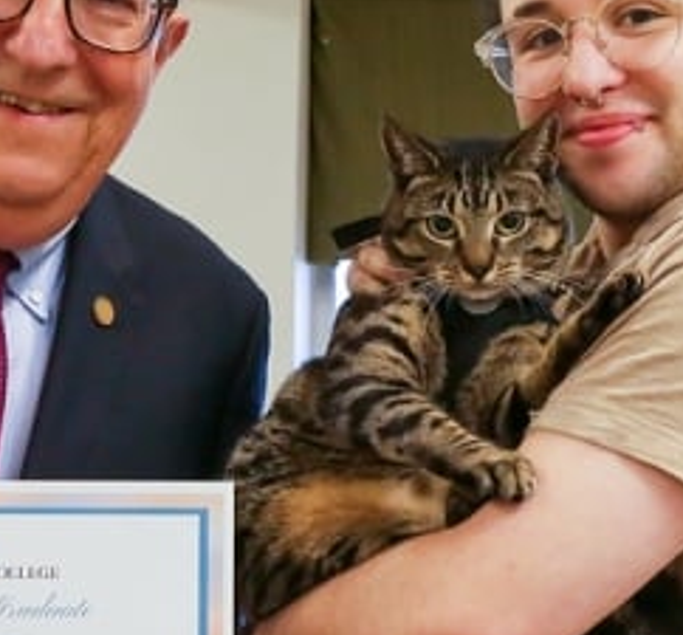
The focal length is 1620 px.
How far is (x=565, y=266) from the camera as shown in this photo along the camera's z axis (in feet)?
5.09

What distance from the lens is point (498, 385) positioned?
1.36m

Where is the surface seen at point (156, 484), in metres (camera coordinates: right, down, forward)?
(-0.12, 0.11, 1.03)

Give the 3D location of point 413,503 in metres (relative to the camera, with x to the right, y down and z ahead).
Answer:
(0.06, 0.15, 1.29)

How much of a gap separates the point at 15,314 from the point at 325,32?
8.79ft

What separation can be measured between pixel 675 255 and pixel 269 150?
240cm

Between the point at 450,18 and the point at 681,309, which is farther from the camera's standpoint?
the point at 450,18

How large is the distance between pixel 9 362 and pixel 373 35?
2.72 m

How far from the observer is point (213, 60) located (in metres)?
3.57

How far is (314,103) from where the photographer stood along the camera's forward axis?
381cm

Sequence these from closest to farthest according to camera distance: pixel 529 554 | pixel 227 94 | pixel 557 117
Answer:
1. pixel 529 554
2. pixel 557 117
3. pixel 227 94

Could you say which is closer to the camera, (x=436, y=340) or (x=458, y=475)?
(x=458, y=475)

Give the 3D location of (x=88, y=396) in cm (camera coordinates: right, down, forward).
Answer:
(-19, 6, 120)

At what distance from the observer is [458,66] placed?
3806 millimetres

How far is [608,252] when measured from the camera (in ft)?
4.76

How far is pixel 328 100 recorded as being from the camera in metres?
3.81

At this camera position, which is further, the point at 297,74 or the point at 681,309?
the point at 297,74

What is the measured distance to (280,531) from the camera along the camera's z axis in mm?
1290

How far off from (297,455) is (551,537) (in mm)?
307

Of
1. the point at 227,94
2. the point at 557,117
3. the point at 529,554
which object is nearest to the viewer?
the point at 529,554

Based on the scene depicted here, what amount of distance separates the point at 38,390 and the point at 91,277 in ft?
0.35

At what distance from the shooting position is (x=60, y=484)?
1.01 m

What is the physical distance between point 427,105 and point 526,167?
7.90 feet
